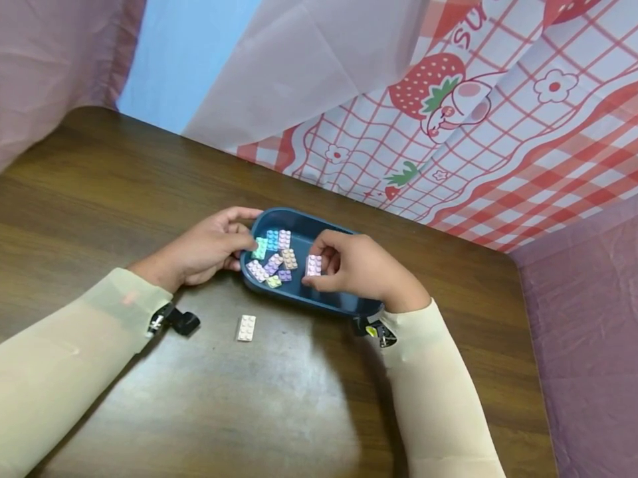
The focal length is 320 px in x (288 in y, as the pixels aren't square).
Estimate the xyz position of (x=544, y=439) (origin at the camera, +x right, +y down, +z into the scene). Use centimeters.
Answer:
(41.8, 41.2, 57.4)

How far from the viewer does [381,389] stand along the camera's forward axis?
50.9 cm

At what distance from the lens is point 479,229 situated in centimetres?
71.3

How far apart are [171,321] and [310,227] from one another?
0.280 metres

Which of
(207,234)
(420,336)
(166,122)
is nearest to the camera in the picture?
(420,336)

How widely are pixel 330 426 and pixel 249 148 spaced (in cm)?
53.7

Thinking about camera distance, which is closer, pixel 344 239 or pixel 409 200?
pixel 344 239

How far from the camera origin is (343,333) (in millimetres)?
537

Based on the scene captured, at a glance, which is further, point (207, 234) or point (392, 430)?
point (392, 430)

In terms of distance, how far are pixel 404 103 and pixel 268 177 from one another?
12.25 inches

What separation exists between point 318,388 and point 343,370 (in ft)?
0.165

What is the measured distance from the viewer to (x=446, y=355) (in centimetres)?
39.8

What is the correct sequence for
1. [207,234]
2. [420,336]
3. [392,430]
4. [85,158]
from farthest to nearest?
1. [85,158]
2. [392,430]
3. [207,234]
4. [420,336]

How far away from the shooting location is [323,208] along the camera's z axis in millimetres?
661

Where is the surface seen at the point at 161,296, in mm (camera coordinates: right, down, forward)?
(-193, 78, 410)

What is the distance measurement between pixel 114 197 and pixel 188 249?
20.0 cm

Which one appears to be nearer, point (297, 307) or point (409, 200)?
point (297, 307)

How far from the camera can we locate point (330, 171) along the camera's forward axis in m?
0.645

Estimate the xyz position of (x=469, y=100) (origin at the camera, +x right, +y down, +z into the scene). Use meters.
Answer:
(0.210, -0.214, 0.436)

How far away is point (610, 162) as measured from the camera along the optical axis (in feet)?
1.712

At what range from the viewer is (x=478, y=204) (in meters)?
0.633

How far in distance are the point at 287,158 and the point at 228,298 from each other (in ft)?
1.047

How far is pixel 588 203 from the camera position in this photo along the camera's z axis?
24.31 inches
